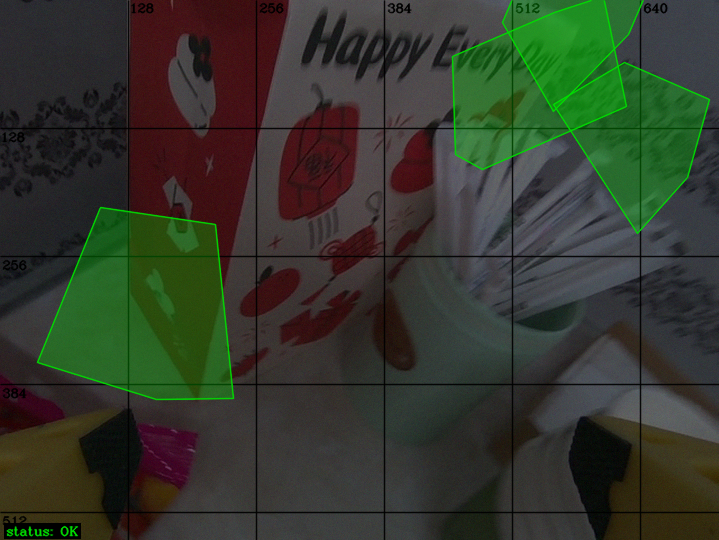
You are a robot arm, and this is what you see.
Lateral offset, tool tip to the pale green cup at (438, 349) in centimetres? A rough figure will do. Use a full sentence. Relative to the jaws, the side-to-side position of the pale green cup at (438, 349) is 5 cm to the right.
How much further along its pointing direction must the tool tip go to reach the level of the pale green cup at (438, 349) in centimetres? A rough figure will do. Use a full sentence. The axial distance from the jaws to the pale green cup at (438, 349) is 15 cm.
